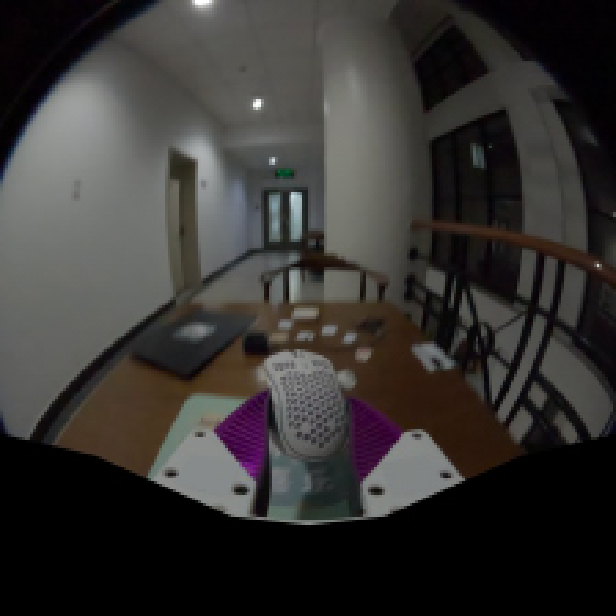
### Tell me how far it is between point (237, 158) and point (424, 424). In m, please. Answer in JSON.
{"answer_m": 6.48}

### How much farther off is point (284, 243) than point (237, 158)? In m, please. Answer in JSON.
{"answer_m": 2.34}

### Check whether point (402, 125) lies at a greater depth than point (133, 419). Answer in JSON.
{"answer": true}

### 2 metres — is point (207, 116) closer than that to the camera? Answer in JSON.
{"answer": false}

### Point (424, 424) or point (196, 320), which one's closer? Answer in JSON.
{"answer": "point (424, 424)"}

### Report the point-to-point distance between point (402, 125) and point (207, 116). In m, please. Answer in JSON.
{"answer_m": 3.66}

